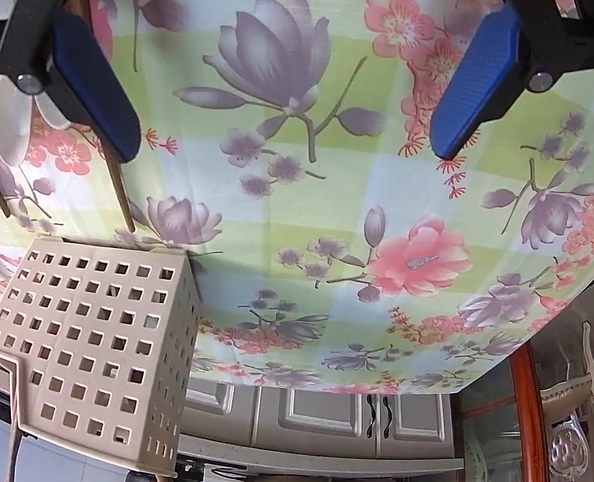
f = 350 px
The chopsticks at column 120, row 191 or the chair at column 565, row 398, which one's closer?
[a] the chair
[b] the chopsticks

[b] the chopsticks

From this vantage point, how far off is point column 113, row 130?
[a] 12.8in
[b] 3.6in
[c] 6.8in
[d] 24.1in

[b] 3.6in

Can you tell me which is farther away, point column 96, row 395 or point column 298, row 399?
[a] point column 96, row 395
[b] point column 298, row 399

[b] point column 298, row 399

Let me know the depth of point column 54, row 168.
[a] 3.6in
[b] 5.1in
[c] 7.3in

[c] 7.3in

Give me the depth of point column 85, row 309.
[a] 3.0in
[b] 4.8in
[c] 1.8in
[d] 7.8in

[d] 7.8in

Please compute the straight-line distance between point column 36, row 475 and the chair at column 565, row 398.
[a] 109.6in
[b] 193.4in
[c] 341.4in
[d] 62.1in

[a] 109.6in

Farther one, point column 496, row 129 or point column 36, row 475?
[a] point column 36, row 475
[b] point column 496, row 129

[a] point column 36, row 475

